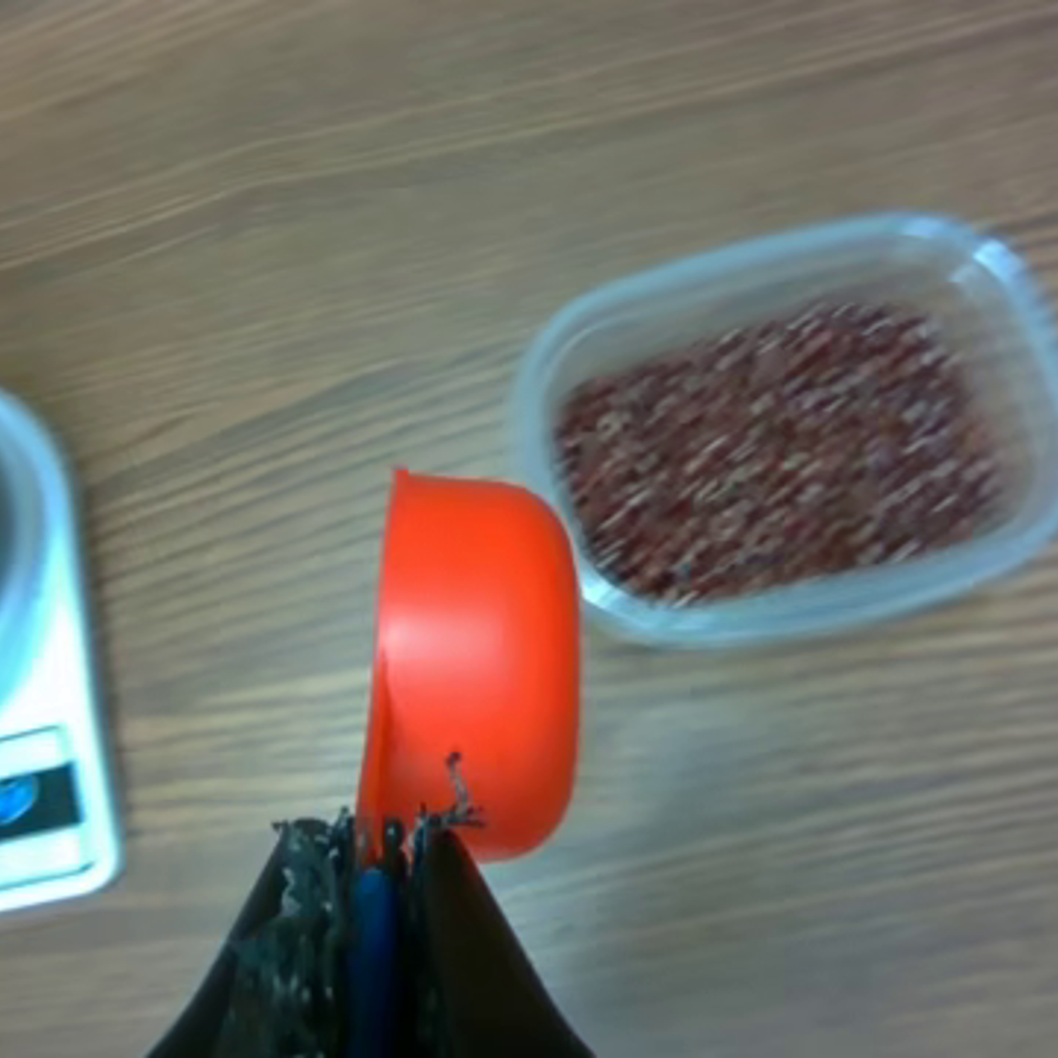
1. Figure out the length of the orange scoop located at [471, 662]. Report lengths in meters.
My estimate is 0.043 meters.
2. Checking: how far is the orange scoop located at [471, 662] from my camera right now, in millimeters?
Roughly 122 millimeters from the viewpoint.
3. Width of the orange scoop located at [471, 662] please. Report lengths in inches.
Close to 1.1 inches.
